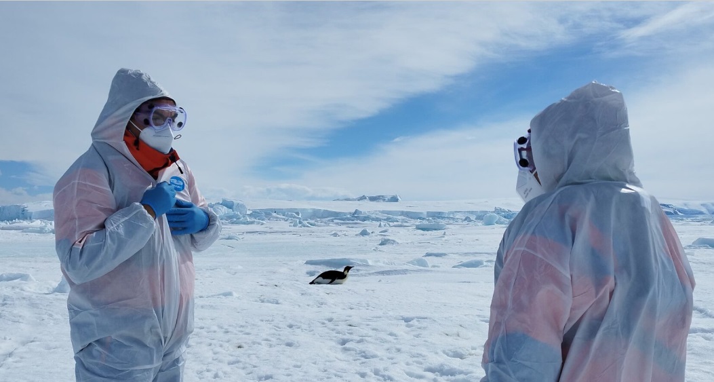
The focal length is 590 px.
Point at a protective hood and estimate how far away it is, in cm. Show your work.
Position in the image: (583, 138)
Endpoints: (538, 169), (626, 111)
Span in the image = √((626 - 538)² + (169 - 111)²) = 105 px
True span ≈ 33.1 cm
Distance = focal length · true span / span in the image = 590 · 33.1 / 105 = 186.0 cm
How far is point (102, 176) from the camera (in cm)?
229.1
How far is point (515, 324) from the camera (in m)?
1.704
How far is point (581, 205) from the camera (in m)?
1.720
